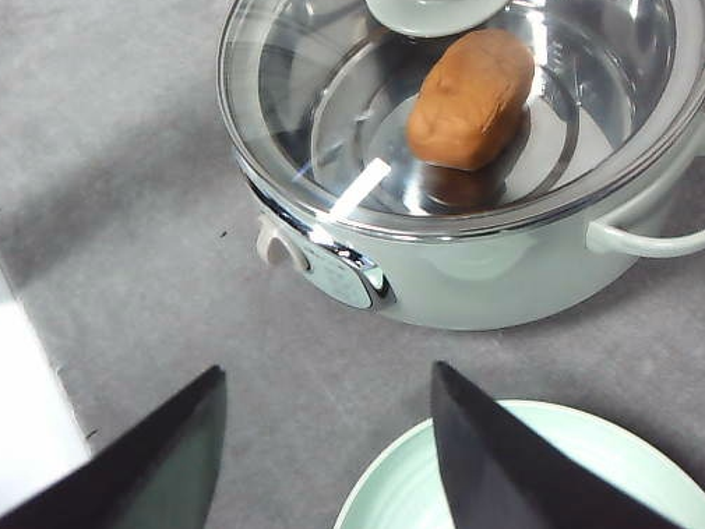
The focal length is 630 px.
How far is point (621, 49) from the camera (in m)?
0.355
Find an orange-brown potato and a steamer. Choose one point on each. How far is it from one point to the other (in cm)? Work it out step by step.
Orange-brown potato: pixel (472, 98), depth ≈ 33.5 cm
Steamer: pixel (483, 270), depth ≈ 28.4 cm
Difference across the image ≈ 8.9 cm
Depth difference = 33.5 - 28.4 = 5.1 cm
Total distance = sqrt(difference across the image^2 + depth difference^2) = sqrt(8.9^2 + 5.1^2) = 10.3 cm
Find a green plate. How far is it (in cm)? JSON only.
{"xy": [655, 480], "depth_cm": 30.7}
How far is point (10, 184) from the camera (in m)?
0.533
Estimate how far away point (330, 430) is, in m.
0.375
